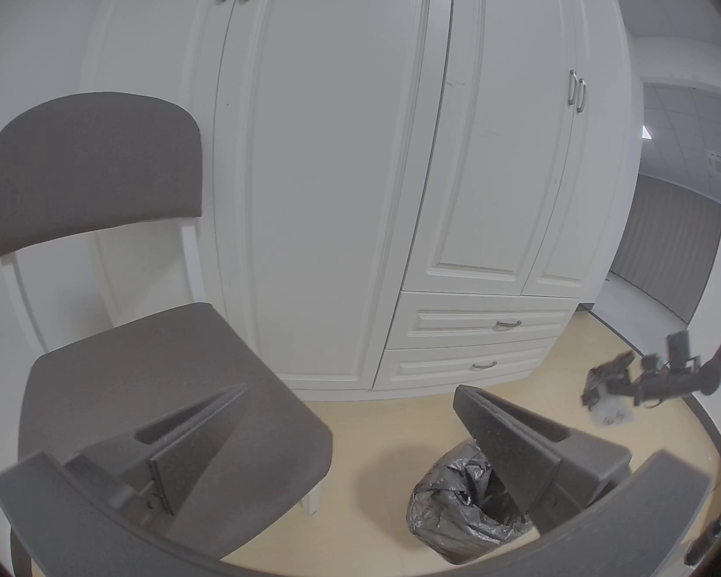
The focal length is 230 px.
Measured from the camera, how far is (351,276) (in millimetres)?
480

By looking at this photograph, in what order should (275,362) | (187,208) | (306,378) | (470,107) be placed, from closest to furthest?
(187,208)
(470,107)
(275,362)
(306,378)

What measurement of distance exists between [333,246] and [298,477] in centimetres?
37.7

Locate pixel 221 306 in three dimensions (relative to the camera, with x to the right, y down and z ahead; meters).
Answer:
(-0.319, 0.044, 0.468)

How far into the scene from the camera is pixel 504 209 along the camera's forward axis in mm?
456

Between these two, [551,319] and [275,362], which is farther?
[551,319]

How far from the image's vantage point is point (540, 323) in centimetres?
69.0

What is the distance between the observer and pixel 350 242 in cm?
44.2

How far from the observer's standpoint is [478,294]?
565mm

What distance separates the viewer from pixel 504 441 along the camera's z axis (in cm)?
5.6

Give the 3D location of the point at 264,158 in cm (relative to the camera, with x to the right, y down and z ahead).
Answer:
(-16.7, -22.5, 33.8)

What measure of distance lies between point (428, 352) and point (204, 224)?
2.127 feet

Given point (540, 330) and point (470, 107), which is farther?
point (540, 330)

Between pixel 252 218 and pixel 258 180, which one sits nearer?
pixel 258 180

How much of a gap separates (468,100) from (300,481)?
0.624 metres

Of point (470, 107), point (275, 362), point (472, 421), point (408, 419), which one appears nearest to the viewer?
point (472, 421)

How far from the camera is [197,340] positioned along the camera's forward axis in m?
0.289

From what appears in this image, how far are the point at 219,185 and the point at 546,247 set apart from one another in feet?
2.683

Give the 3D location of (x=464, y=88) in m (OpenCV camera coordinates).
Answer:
(0.204, -0.379, 0.317)

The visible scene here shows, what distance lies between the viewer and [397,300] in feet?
1.750

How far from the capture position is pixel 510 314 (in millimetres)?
628

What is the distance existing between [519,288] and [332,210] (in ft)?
1.878

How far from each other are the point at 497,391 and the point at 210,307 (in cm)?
105.4
